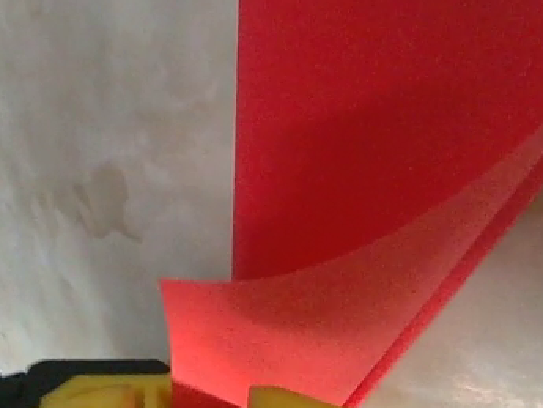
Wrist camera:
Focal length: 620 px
depth of the paper at [394, 114]
Approximately 11.7 cm
Tell me the distance between the surface at [424, 382] and the paper at [394, 114].
Approximately 5.5 cm
Estimate how far from the lens the surface at [205, 344] is.
Approximately 13.7 cm
I need to know: is the surface at [155, 216] nearer the camera than the surface at [30, 186] is? Answer yes or no.
Yes
distance from camera to the surface at [498, 328]?
Approximately 11.7 cm
What's the depth to the surface at [424, 382]?
Approximately 13.1 cm
How far off is the surface at [92, 153] from whoever took this picture?
Approximately 21.2 cm
Estimate how far from the lens the surface at [71, 0] is.
Approximately 20.2 cm
